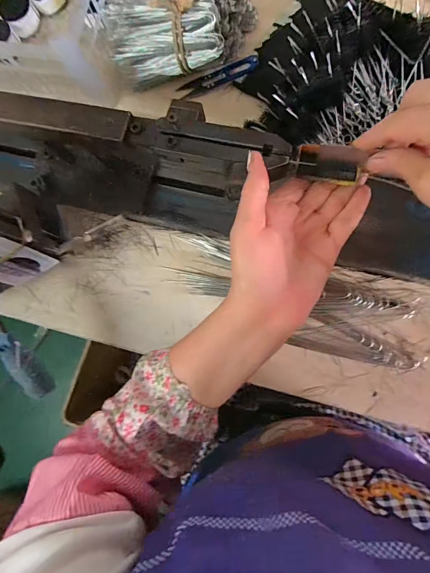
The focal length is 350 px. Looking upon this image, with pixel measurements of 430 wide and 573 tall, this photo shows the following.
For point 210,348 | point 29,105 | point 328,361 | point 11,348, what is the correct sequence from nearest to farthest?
point 210,348
point 29,105
point 11,348
point 328,361

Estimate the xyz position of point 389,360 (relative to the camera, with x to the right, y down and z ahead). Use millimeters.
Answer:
(203, 84, 405)

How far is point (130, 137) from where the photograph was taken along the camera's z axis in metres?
0.306

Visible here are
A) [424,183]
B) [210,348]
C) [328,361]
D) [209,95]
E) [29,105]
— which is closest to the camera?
[424,183]

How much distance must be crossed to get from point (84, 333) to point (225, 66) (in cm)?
40.1

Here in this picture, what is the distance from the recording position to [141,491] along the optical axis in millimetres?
287

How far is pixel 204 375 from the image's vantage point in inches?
11.18

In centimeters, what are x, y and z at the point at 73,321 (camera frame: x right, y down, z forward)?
(-18.1, 4.4, 46.2)

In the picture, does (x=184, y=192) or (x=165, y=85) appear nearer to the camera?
(x=184, y=192)

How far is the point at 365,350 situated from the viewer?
41.0 centimetres

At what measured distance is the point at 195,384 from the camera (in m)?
0.285

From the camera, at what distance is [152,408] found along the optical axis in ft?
0.933

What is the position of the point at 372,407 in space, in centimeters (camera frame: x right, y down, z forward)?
(18.1, 13.7, 40.6)

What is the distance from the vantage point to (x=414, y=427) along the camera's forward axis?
40.1cm

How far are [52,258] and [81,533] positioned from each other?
0.248 m

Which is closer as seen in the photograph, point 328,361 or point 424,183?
point 424,183

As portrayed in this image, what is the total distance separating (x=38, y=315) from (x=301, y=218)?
0.367 metres

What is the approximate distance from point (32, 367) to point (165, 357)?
0.165 metres

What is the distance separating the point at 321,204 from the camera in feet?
0.927

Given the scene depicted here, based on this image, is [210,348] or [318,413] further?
[318,413]

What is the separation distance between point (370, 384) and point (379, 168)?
259mm

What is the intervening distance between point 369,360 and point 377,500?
19.7cm

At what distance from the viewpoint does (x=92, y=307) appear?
460 millimetres
